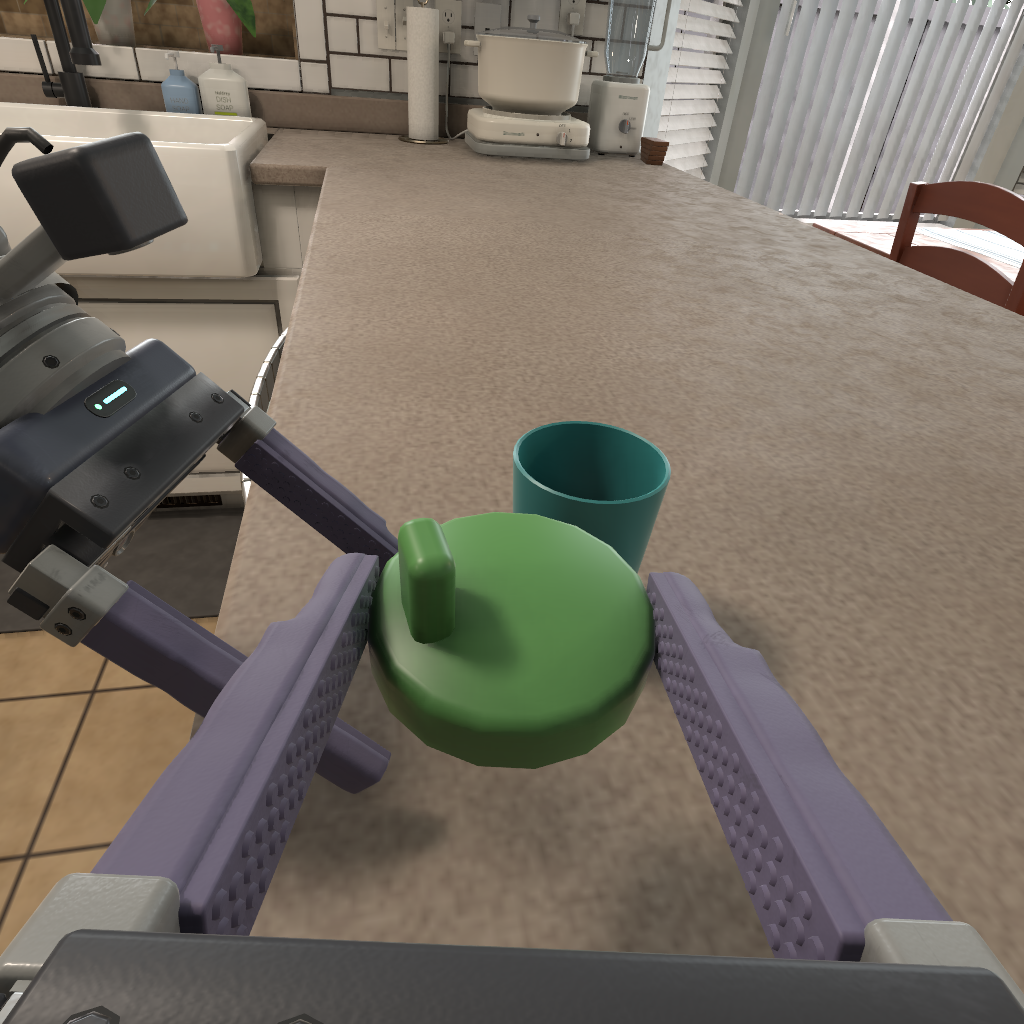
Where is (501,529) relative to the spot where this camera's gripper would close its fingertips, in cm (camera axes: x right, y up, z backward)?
(-0.3, 1.6, -0.5)

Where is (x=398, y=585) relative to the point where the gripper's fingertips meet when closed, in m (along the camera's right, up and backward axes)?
(-0.027, 0.003, 0.012)

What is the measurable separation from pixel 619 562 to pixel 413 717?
0.064 metres

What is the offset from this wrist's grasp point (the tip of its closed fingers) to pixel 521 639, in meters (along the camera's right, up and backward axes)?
(0.002, -0.007, 0.025)

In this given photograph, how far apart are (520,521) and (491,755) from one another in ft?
0.208

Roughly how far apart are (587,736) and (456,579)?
0.151 ft

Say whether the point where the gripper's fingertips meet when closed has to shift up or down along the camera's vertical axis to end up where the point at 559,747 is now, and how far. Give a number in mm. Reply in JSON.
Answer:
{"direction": "down", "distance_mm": 29}

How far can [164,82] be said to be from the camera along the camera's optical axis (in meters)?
1.606

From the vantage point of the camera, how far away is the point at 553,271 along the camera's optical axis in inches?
32.32

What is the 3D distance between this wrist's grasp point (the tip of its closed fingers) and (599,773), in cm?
12.3

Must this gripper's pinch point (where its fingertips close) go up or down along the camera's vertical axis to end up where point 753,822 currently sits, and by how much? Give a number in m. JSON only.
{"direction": "down", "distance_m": 0.024}

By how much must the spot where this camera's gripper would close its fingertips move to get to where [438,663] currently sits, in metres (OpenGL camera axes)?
(-0.016, -0.011, 0.029)

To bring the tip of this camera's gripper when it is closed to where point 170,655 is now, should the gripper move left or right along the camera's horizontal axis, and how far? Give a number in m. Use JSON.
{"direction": "left", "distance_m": 0.097}

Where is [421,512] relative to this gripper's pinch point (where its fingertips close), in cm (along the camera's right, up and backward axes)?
(-5.4, 2.1, -21.7)

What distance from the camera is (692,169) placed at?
99.81 inches

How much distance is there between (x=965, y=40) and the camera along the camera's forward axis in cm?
256.3

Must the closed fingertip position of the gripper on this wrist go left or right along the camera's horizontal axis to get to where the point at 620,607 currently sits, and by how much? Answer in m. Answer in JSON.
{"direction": "right", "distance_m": 0.026}

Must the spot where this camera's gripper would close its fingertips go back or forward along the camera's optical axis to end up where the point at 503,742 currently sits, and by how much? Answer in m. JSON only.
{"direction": "back", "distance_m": 0.035}

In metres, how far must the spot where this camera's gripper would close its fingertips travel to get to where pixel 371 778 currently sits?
0.092

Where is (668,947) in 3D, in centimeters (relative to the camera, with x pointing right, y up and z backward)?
(5.0, -13.8, -20.5)
